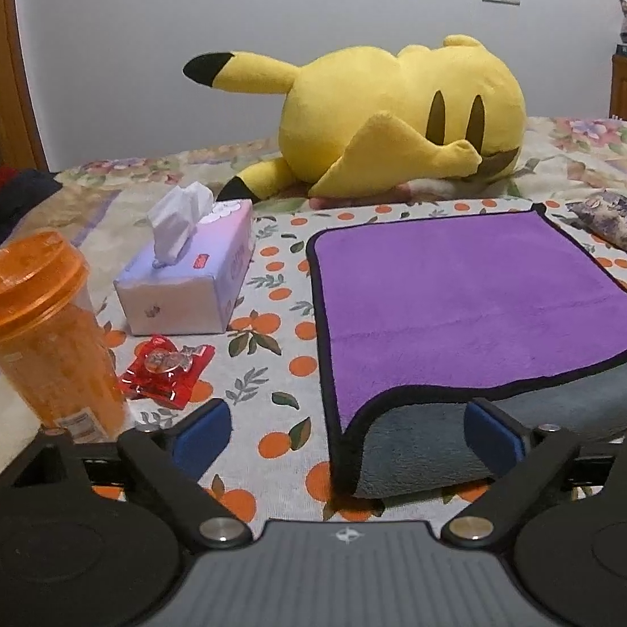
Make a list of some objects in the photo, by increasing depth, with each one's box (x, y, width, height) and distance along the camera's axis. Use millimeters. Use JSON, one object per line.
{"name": "red snack packet", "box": [119, 335, 96, 74], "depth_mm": 280}
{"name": "tissue box", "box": [114, 200, 140, 136], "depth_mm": 314}
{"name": "yellow pikachu plush toy", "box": [184, 36, 342, 166], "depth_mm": 532}

